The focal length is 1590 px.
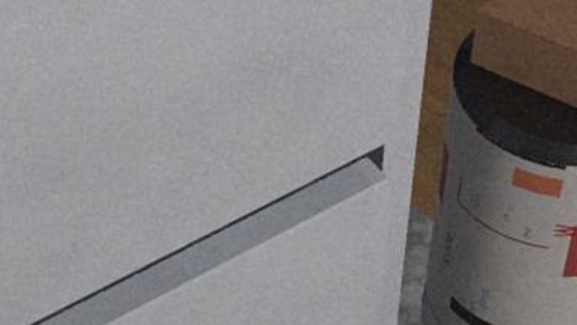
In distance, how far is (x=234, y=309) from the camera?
0.451 meters

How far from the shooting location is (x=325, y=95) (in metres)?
0.415

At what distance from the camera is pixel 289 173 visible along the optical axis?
0.427 meters

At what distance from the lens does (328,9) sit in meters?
0.394
